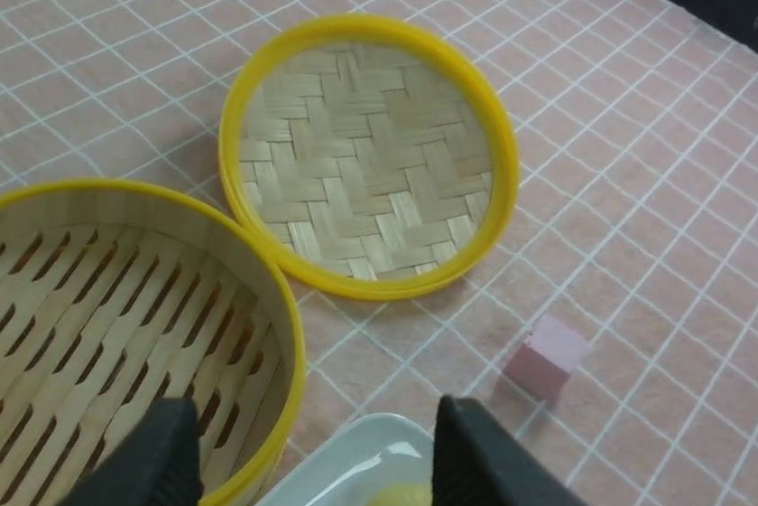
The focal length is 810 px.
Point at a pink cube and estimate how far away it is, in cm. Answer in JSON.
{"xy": [543, 363], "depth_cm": 52.4}
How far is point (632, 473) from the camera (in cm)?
51.9
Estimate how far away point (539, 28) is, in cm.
84.0
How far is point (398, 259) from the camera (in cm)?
58.4
